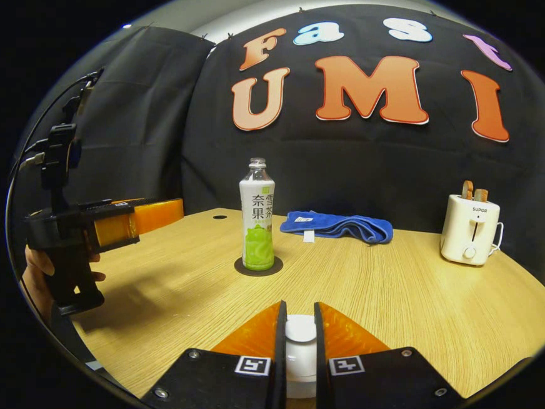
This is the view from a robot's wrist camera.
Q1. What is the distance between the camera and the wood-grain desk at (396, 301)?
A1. Roughly 21.2cm.

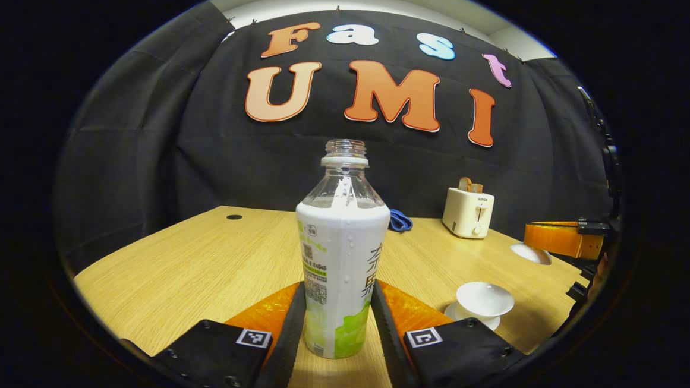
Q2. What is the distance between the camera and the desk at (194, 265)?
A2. Roughly 21.4cm.

